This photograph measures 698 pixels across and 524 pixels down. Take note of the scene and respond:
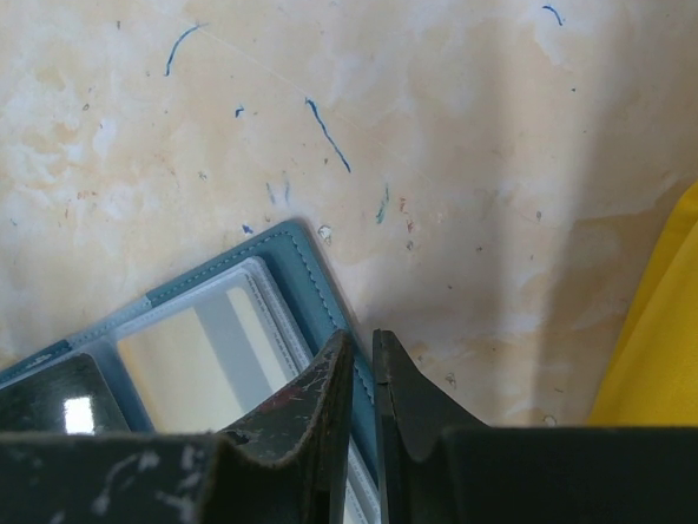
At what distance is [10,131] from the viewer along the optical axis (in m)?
0.184

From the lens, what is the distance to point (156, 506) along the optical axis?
0.031m

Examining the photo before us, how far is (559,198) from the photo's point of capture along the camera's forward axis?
130 millimetres

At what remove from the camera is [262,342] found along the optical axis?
0.517 ft

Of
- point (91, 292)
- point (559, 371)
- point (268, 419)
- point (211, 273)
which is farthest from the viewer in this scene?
point (91, 292)

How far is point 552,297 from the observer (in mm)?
135

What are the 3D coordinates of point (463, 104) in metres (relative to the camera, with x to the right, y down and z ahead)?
(0.031, -0.042, 0.134)

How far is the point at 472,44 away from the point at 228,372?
0.119 m

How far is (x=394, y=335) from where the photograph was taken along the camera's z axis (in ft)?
0.452

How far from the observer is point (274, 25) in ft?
0.483

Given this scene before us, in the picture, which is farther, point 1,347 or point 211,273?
point 1,347

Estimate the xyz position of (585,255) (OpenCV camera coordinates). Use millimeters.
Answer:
(62, -2, 130)

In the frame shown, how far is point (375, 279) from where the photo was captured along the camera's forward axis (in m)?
0.150

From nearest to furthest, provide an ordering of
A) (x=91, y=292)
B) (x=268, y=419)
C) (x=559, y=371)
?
(x=268, y=419)
(x=559, y=371)
(x=91, y=292)

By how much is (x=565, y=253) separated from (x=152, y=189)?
0.128m

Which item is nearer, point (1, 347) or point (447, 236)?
point (447, 236)

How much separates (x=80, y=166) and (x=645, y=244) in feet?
0.577

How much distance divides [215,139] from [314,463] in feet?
0.373

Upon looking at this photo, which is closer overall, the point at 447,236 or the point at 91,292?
the point at 447,236

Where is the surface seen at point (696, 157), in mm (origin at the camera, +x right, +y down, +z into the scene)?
(84, -25, 118)

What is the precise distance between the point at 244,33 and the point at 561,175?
9.8 centimetres

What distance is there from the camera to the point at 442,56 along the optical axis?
134 mm

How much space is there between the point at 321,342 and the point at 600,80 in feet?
0.340
